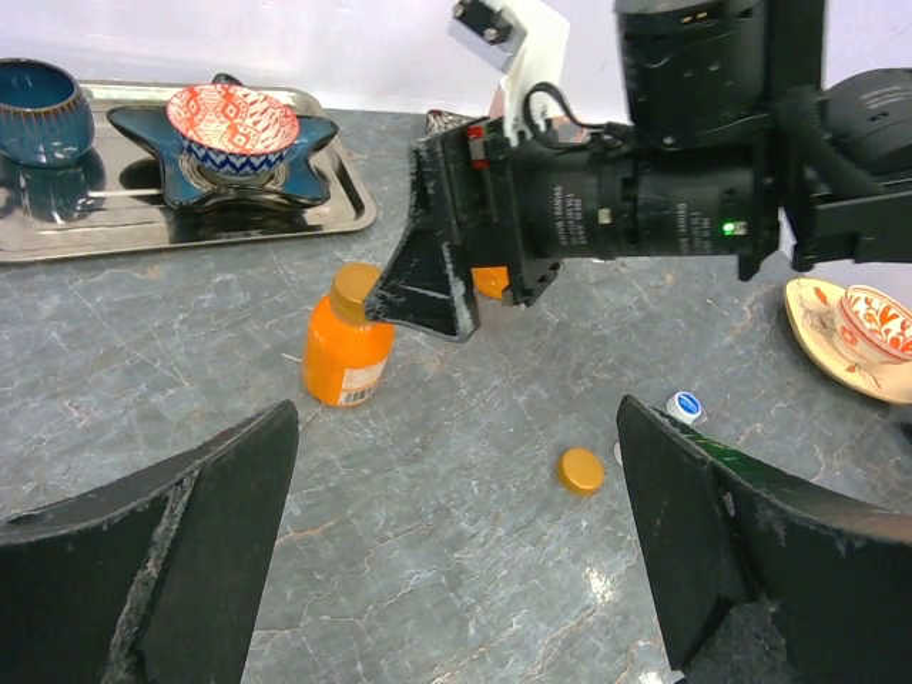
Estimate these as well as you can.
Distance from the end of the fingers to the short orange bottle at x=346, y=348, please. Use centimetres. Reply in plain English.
From the end effector fingertips to the short orange bottle at x=346, y=348 it is 25.5 cm.
